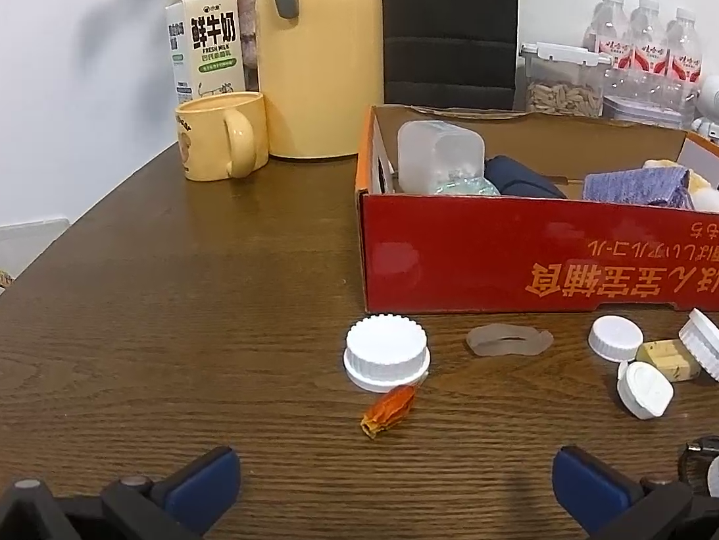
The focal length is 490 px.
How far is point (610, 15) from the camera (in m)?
0.567
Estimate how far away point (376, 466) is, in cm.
19.0
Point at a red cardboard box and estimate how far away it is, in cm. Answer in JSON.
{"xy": [532, 278], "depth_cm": 25.3}
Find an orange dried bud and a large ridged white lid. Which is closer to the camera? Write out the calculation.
Orange dried bud: at (388, 409), depth ≈ 19.9 cm
Large ridged white lid: at (386, 350), depth ≈ 22.0 cm
Comparison: 19.9 < 22.0
Closer to the camera: orange dried bud
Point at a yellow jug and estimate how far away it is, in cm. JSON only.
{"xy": [318, 41], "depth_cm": 42.3}
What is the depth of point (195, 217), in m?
0.385
